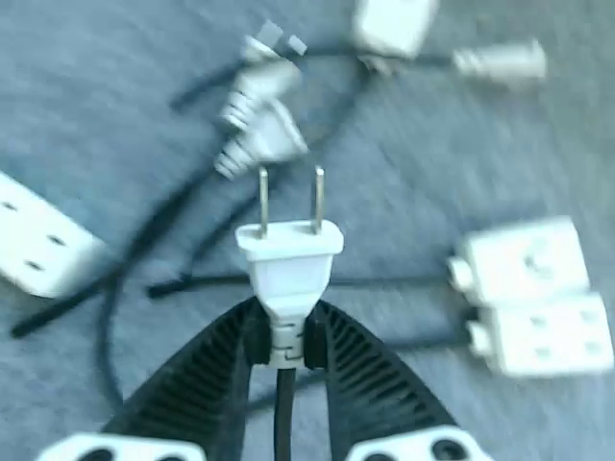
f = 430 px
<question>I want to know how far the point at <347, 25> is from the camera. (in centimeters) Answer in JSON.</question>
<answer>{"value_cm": 20.4}</answer>
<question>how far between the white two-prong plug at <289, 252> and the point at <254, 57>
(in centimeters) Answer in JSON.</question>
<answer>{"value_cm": 12.5}</answer>
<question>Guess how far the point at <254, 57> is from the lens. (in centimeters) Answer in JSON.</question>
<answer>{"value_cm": 19.7}</answer>
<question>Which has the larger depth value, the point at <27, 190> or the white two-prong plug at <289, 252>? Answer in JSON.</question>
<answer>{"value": "point at <27, 190>"}</answer>
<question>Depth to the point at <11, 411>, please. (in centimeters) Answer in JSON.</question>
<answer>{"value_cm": 16.6}</answer>
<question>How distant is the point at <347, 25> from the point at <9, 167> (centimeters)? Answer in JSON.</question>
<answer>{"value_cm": 16.0}</answer>
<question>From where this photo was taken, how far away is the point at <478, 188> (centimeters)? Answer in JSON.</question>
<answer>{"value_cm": 20.2}</answer>
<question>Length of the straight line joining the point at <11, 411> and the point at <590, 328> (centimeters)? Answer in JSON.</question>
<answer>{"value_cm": 23.3}</answer>
